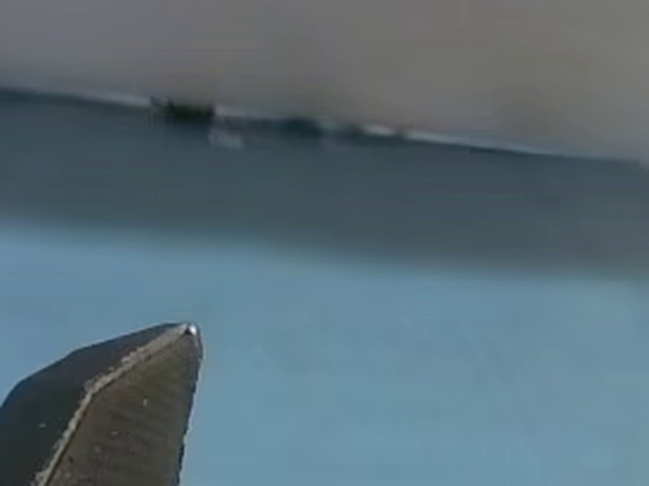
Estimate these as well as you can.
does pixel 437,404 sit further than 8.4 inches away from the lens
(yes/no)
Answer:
Yes.
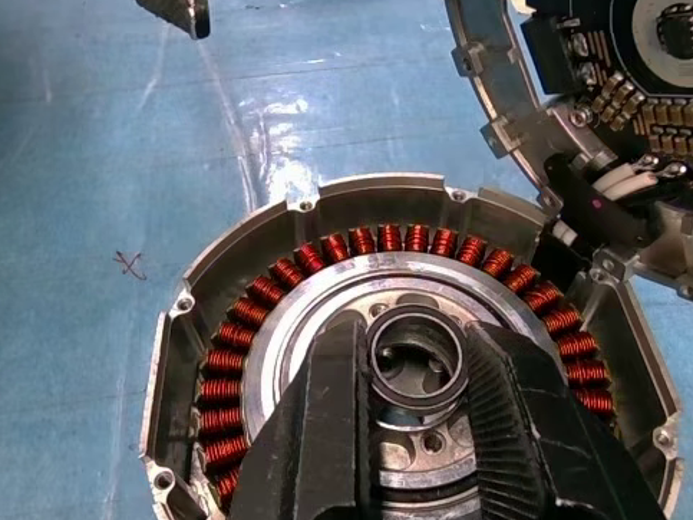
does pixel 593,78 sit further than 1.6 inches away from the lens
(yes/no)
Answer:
Yes.
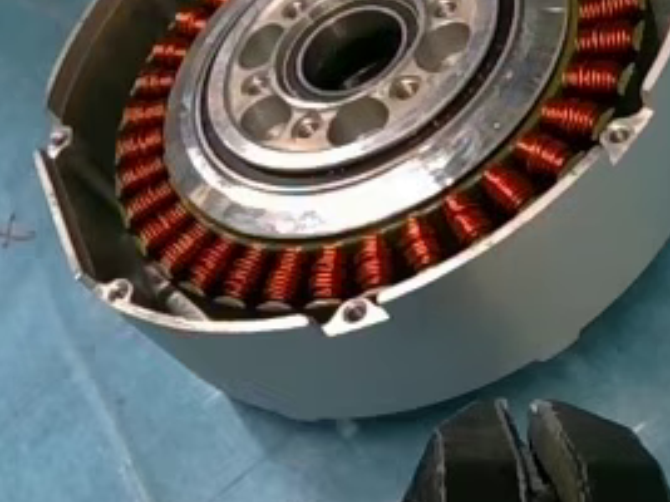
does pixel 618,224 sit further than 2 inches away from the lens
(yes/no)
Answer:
Yes.
